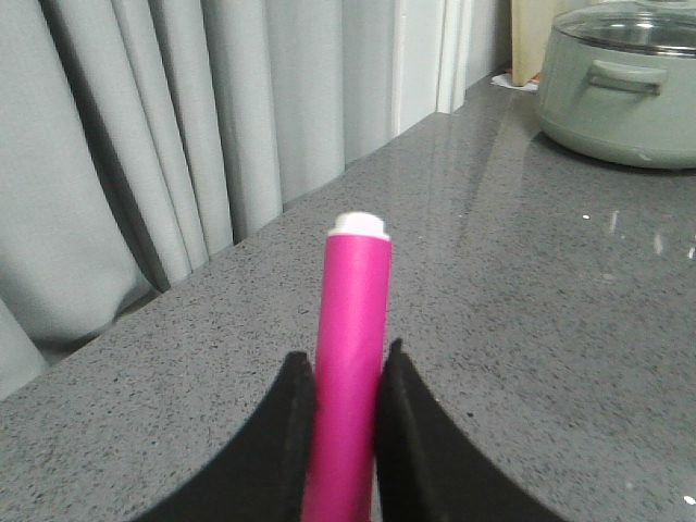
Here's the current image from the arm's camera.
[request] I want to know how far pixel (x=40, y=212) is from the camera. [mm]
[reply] 365 mm
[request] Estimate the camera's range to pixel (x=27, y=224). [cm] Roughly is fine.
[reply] 36 cm
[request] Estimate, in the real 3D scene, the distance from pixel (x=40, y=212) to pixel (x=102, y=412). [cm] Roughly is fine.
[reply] 14 cm
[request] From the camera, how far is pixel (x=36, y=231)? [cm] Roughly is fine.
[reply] 37 cm
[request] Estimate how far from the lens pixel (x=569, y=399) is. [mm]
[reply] 340 mm
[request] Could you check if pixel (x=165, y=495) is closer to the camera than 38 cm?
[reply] yes
